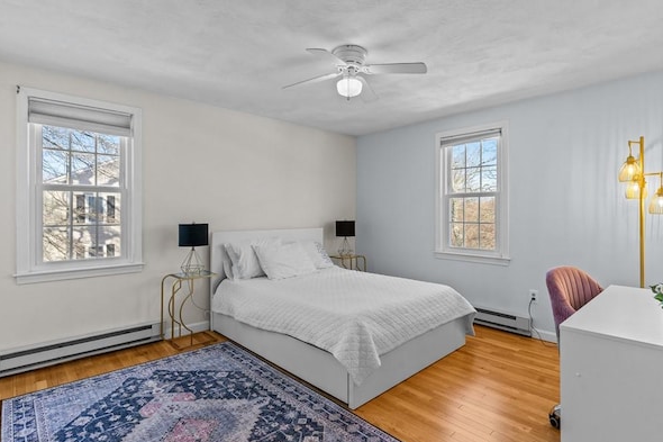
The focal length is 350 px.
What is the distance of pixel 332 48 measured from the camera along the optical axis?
2.54m

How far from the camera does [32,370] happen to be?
2.97 meters

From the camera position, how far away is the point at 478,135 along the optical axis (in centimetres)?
412

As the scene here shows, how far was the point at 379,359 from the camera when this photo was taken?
7.92 ft

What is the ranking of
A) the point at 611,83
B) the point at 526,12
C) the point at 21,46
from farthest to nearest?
the point at 611,83, the point at 21,46, the point at 526,12

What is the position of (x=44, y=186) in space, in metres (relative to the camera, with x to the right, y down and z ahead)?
(-2.49, -0.30, 3.11)

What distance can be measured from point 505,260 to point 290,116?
3.07 metres

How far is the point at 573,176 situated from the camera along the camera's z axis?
3410mm

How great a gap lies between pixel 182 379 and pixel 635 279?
13.0ft

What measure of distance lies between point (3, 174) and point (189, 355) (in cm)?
211

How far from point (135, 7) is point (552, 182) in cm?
381

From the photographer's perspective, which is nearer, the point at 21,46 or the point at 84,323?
the point at 21,46

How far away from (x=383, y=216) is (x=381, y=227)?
0.57ft

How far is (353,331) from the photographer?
2.41m

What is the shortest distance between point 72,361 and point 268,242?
209cm

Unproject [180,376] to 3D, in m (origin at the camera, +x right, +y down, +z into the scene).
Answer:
(-1.21, 1.24, 2.84)

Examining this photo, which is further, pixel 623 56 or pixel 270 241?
pixel 270 241

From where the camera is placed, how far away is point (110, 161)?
3.48 meters

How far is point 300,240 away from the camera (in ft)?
15.5

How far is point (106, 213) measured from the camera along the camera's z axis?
346 centimetres

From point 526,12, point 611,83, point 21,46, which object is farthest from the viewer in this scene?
point 611,83

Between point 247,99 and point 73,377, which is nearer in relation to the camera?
point 73,377

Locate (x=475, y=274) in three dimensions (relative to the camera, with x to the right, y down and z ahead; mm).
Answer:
(1729, 645, 4147)
